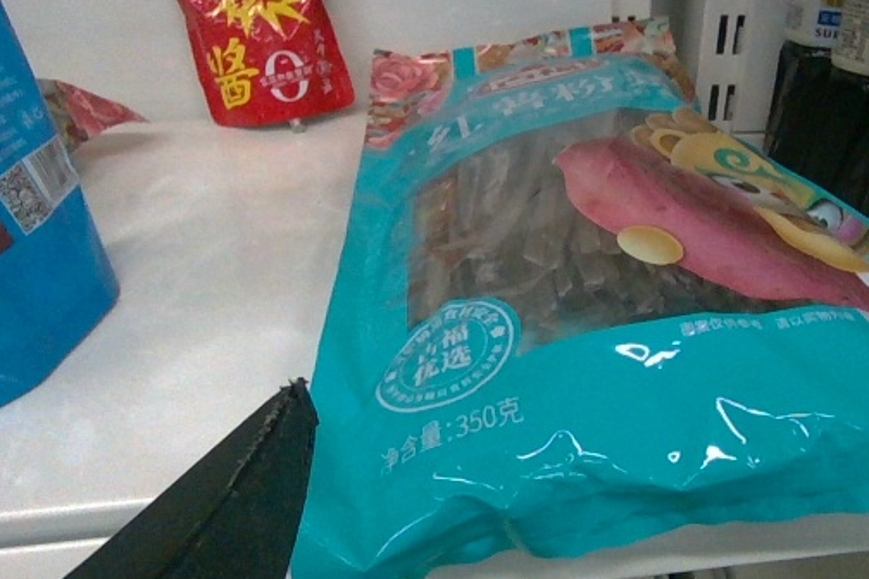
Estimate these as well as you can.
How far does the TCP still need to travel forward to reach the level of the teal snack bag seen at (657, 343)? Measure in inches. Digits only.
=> 2.5
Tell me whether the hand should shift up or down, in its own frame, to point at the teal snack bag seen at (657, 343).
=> down
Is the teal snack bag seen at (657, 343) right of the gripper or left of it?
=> right
